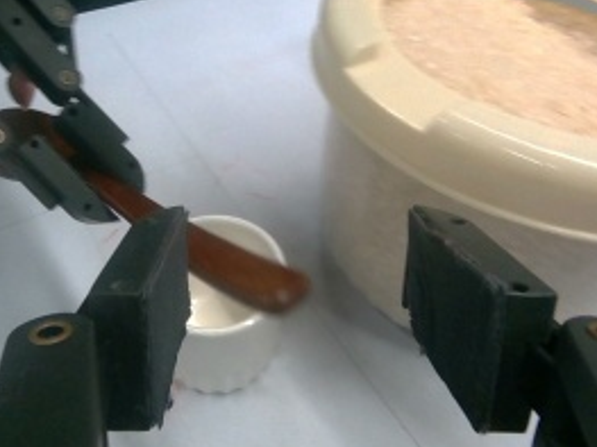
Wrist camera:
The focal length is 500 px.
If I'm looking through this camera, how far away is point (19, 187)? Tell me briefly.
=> It's about 12.6 inches away.
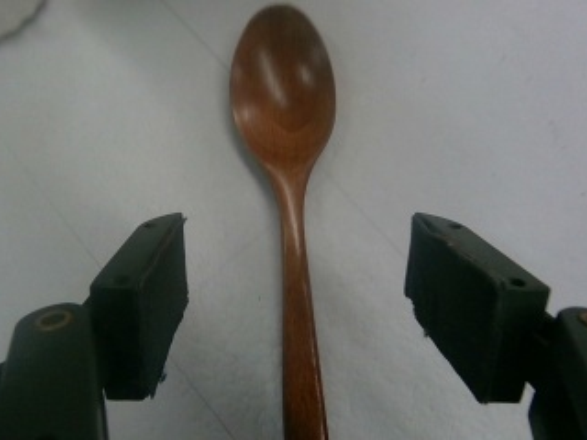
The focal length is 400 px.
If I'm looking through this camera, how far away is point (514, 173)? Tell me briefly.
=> It's about 6.8 inches away.
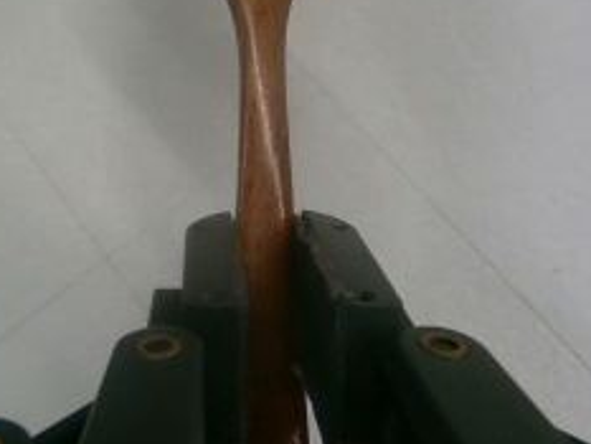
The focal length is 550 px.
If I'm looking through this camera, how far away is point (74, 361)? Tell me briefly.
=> It's about 6.6 inches away.
